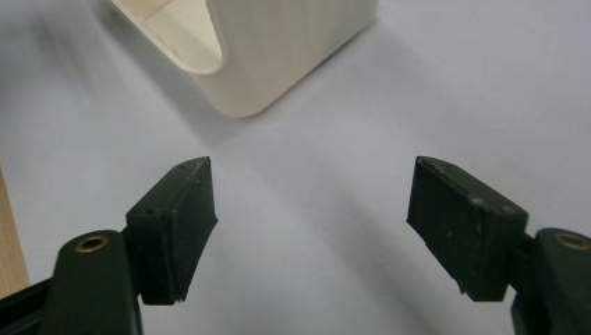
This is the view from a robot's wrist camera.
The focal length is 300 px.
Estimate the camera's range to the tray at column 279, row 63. approx. 16.0 cm
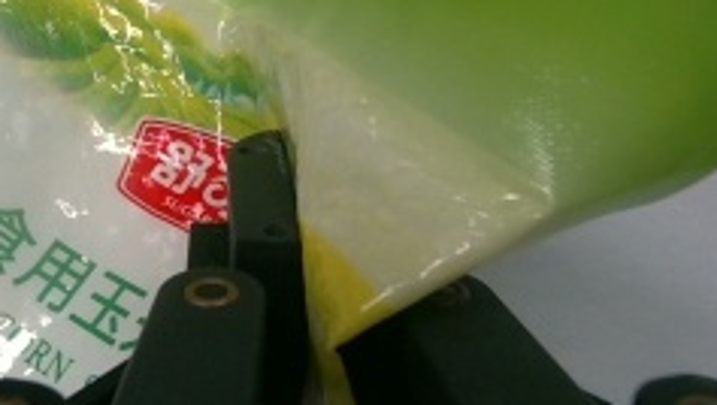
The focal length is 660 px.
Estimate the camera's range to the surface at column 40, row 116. approx. 15.1 cm
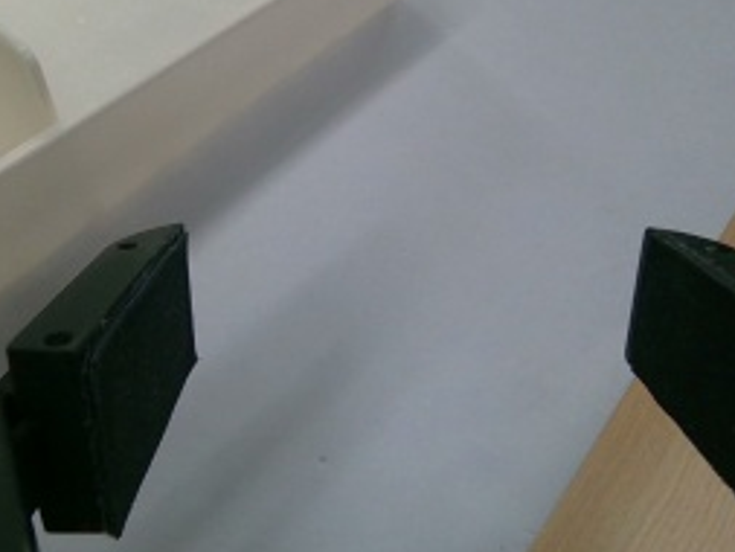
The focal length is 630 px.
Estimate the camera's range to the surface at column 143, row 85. approx. 13.4 cm
